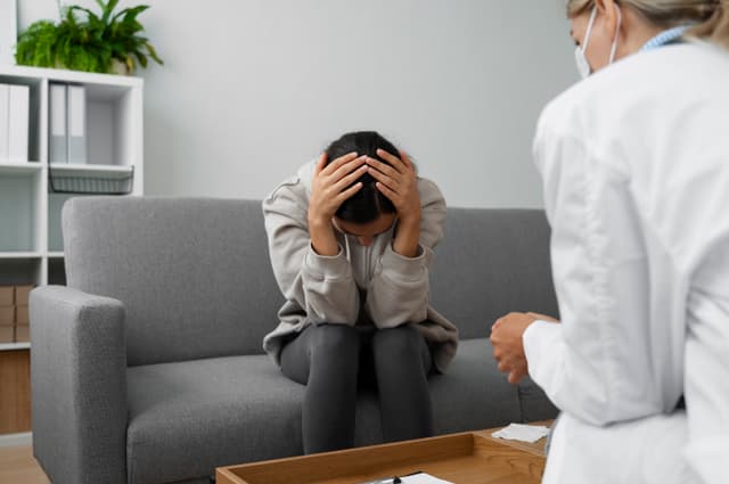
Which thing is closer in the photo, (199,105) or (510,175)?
(199,105)

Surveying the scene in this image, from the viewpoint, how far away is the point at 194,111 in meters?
3.51

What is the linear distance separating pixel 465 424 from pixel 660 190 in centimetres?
147

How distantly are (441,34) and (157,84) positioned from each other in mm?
1480

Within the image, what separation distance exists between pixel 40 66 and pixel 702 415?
2847 mm

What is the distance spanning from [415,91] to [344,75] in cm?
40

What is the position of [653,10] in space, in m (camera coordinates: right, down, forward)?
(0.28, -0.23, 0.81)

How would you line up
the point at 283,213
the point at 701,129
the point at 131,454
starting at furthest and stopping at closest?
the point at 283,213 → the point at 131,454 → the point at 701,129

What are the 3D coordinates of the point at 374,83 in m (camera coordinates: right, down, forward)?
(0.05, -0.75, 3.91)

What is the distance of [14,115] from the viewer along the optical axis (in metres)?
2.84

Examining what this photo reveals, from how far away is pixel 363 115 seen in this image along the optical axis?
3.88 meters

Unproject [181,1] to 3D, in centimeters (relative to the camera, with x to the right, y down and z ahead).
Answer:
(-77, -101, 345)

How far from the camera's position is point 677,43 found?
77 centimetres

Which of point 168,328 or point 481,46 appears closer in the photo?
point 168,328

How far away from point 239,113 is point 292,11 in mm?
528

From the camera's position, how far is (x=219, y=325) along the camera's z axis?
7.48ft

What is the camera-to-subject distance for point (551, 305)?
284cm

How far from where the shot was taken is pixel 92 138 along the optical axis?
3270 mm

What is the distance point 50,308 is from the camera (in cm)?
189

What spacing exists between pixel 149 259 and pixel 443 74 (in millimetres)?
2321

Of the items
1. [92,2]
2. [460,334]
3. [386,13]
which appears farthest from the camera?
[386,13]

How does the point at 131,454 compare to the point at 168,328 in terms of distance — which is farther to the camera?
the point at 168,328

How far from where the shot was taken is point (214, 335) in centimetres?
227
